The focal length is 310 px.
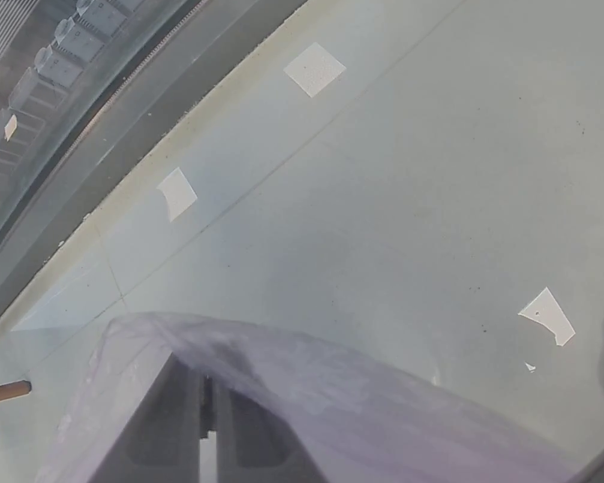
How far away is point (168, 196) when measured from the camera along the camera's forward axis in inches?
13.13

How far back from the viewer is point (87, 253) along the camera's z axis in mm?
366

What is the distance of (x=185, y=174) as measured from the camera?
330 millimetres

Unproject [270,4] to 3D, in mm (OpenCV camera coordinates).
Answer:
(-21, -267, 290)

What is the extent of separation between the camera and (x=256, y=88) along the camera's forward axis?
312 mm

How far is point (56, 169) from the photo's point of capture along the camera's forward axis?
0.330 metres

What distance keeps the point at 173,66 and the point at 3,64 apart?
217mm

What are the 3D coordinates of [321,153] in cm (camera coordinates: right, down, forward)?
(2.1, -8.3, 29.3)

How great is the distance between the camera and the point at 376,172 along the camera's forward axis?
11.06 inches

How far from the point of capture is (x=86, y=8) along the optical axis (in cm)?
23.2

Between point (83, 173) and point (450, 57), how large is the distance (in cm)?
46.2

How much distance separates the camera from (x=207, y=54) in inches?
11.93

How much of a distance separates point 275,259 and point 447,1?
32.2 centimetres

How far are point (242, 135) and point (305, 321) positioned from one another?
19.9 centimetres

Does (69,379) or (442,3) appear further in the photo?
(69,379)

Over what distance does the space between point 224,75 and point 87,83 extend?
0.626ft

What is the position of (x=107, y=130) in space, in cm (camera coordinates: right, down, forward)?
(-24.7, -14.0, 32.5)

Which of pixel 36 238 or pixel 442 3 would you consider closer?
pixel 442 3

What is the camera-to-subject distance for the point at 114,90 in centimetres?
30.2

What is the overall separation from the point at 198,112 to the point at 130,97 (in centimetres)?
9.4
